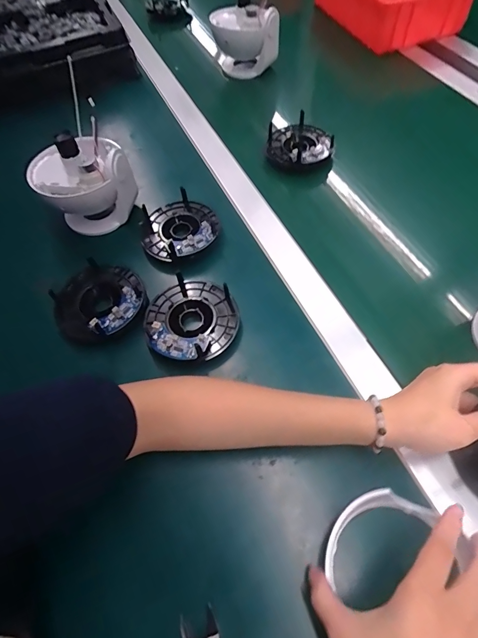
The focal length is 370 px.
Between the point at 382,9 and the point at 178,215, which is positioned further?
the point at 382,9

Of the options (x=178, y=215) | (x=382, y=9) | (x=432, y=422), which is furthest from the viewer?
(x=382, y=9)

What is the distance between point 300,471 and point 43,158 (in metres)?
0.486

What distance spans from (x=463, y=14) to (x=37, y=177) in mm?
793

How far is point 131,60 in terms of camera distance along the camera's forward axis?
28.63 inches

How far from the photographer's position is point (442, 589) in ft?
0.773

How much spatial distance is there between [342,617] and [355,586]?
0.200 feet

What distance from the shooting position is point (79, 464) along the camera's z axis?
30.8cm

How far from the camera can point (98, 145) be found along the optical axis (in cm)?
50.3

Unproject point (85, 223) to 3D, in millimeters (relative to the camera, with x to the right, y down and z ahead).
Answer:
(-213, -131, 514)

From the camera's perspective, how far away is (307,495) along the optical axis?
328mm

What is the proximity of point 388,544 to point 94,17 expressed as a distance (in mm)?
974

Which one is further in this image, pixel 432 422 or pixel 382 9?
pixel 382 9

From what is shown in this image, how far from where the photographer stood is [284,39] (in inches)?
38.33

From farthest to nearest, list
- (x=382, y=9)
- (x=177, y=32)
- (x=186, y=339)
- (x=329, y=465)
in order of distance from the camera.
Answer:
(x=177, y=32) > (x=382, y=9) > (x=186, y=339) > (x=329, y=465)

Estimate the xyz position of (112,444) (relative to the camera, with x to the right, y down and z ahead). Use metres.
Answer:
(-0.107, 0.107, 0.316)

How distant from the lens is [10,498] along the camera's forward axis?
0.288 metres

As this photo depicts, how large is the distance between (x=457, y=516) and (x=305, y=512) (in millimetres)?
116

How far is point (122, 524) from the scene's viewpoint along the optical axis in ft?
1.062

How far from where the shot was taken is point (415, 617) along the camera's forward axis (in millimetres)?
224

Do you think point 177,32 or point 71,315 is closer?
point 71,315

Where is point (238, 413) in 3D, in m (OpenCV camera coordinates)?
(-0.001, 0.079, 0.311)

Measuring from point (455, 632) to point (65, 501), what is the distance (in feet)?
0.944
